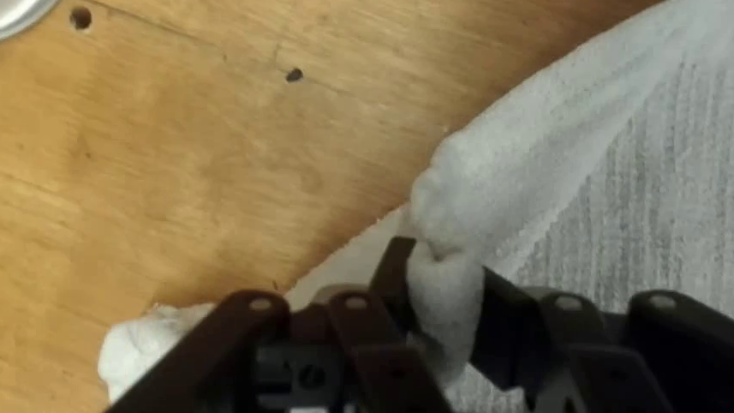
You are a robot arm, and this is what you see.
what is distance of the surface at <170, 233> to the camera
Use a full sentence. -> The depth of the surface at <170, 233> is 24.1 cm.
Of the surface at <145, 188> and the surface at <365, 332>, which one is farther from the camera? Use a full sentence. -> Comparing the surface at <145, 188> and the surface at <365, 332>, the more distant object is the surface at <145, 188>.
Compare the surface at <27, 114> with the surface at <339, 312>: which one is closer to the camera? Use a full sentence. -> Comparing the surface at <27, 114> with the surface at <339, 312>, the nearer to the camera is the surface at <339, 312>.
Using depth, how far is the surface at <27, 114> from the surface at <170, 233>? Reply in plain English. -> Straight-line distance, the surface at <27, 114> to the surface at <170, 233>: 7.7 cm.
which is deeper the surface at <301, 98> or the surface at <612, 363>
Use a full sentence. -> When the surface at <301, 98> and the surface at <612, 363> are compared by camera distance, the farther is the surface at <301, 98>.
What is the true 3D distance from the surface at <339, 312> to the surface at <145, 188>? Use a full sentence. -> distance from the surface at <339, 312> to the surface at <145, 188> is roughly 14.5 cm
